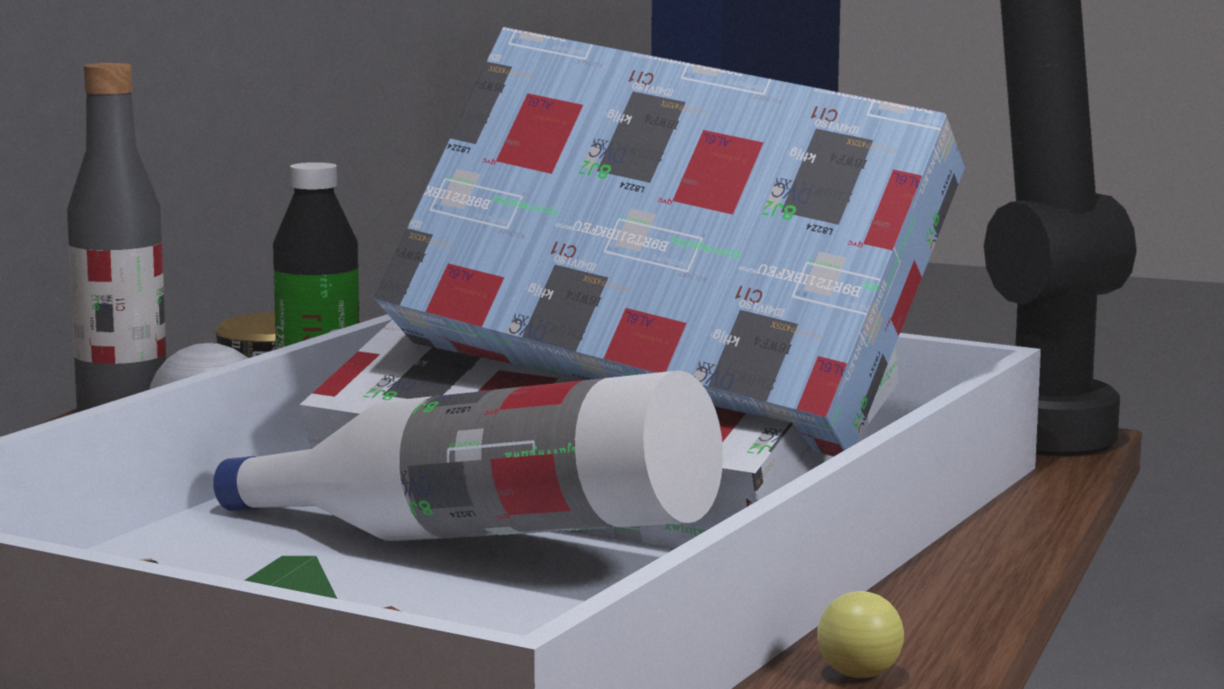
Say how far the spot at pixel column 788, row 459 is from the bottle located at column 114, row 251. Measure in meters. 0.50 metres
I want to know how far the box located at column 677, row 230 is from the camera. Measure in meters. 1.28 metres
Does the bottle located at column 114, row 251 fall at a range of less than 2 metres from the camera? yes
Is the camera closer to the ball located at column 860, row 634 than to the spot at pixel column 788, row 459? yes
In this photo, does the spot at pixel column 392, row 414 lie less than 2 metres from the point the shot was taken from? yes
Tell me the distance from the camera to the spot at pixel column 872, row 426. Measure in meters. 1.45 metres
